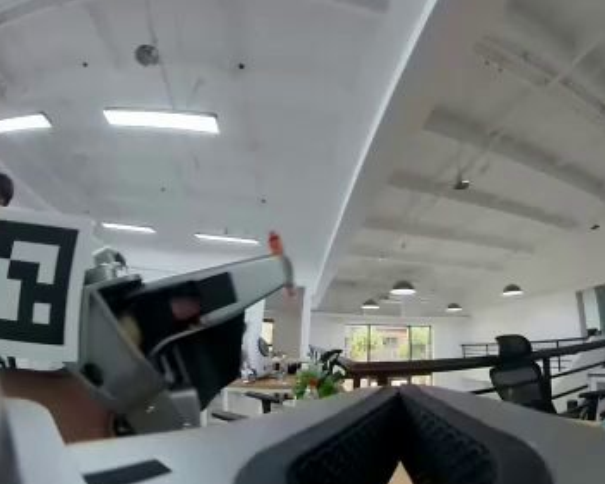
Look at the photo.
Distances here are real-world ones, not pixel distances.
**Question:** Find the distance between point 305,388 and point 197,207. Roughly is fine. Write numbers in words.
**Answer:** Nineteen feet.

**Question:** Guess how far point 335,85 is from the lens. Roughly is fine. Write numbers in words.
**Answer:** Nine feet.

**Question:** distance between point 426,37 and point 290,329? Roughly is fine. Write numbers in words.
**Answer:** Twenty-one feet.

